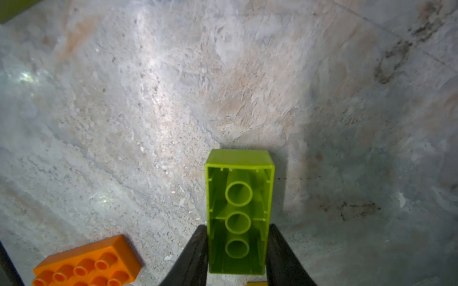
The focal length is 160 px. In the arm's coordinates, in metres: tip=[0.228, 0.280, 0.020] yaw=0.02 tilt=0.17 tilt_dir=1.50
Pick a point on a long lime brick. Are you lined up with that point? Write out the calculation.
Long lime brick: at (239, 197)
Spot straight below the gripper: (234, 232)
Offset right in the image ≈ 0.002 m
Offset up in the image ≈ 0.024 m
Image right, in the arm's axes = (cos(yaw), sin(yaw)) = (cos(0.02), sin(0.02)) = (1.000, 0.020)
Image up, in the arm's axes = (-sin(yaw), cos(yaw)) = (-0.020, 1.000)
Move = offset right × image right + offset up × image up = 0.002 × (1.000, 0.020) + 0.024 × (-0.020, 1.000) = (0.002, 0.024) m
Target = tip + move = (0.228, 0.280) + (0.002, 0.024) = (0.230, 0.304) m
Length of the move = √(0.002² + 0.024²) = 0.024 m
Lined up (within 0.02 m)? 0.024 ≥ 0.02, so no
